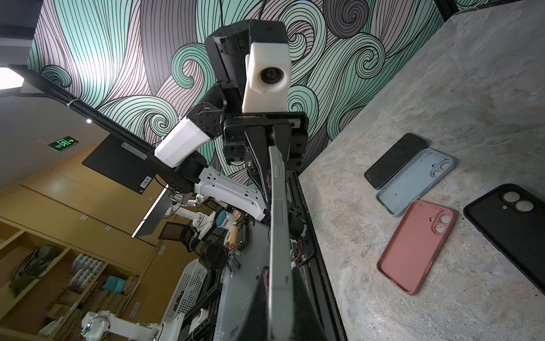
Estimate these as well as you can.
| farther target (the spot at pixel (342, 223), the spot at pixel (269, 324)) | The spot at pixel (342, 223). |
| farther target (the spot at pixel (421, 183), the spot at pixel (90, 12)) | The spot at pixel (90, 12). |
| farther target (the spot at pixel (386, 323), the spot at pixel (201, 175)) | The spot at pixel (201, 175). |
| the spot at pixel (100, 111) depth value | 67.7 cm. |
